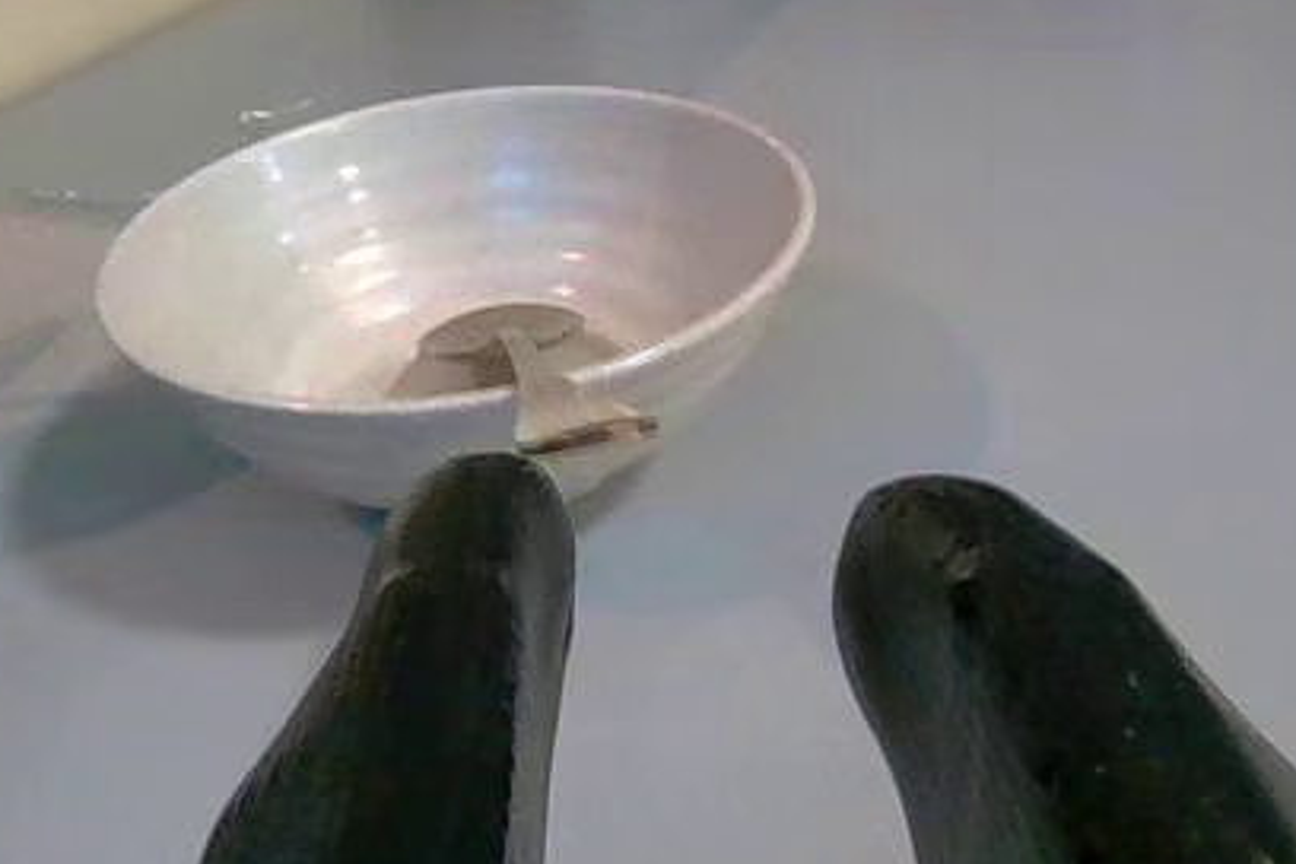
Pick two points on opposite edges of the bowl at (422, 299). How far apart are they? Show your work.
Actual span ≈ 14.6 cm
Edges: (103, 321), (791, 275)
Span in pixels = √((791 - 103)² + (321 - 275)²) = 690 px
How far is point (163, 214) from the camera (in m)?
0.31
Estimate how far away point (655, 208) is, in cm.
32.6
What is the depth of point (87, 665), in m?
0.27
